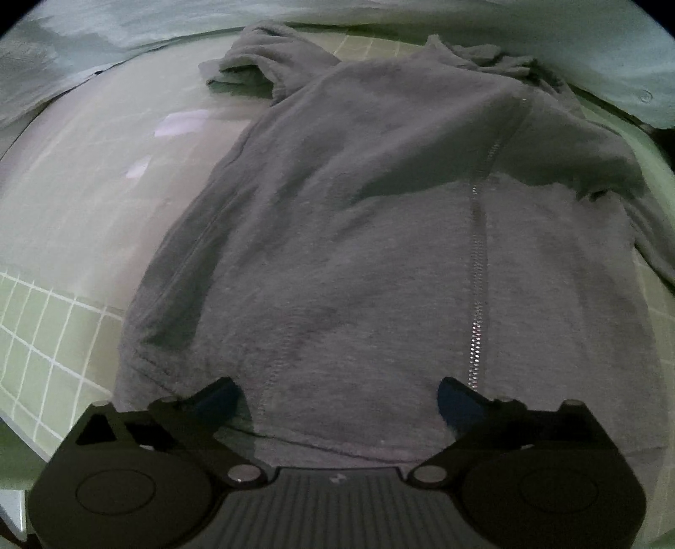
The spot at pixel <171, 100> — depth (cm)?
About 26.7 centimeters
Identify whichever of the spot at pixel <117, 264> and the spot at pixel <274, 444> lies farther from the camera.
The spot at pixel <117, 264>
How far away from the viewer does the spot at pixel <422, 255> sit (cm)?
About 16.9 centimeters
